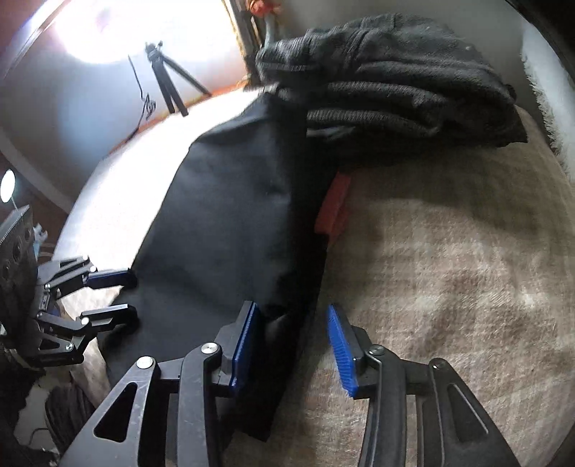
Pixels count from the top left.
Judging by eye, the surface at column 302, row 289 is 12 cm from the camera.
The range from the camera to the surface at column 315, row 105 is 15 cm.
In the depth comparison of the surface at column 229, row 67 and the surface at column 458, row 203, the closer one is the surface at column 458, row 203.
The camera sees the surface at column 320, row 179 at a depth of 15 cm.
In the real scene, the surface at column 229, row 67 and the surface at column 458, row 203 are separated by 48 cm, point to point.
The surface at column 314, row 212 sits 14 cm from the camera.
